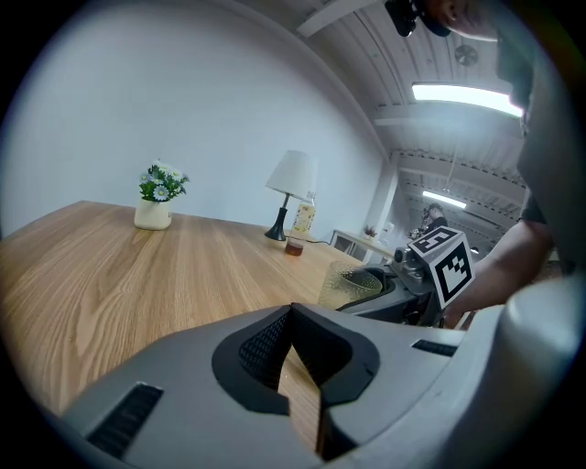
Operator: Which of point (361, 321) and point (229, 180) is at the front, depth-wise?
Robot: point (361, 321)
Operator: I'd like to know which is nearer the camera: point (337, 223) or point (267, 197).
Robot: point (267, 197)
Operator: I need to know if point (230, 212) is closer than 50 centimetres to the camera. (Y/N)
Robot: N
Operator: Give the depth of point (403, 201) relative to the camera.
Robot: about 327.3 centimetres
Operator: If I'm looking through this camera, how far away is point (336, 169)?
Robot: about 141.1 centimetres
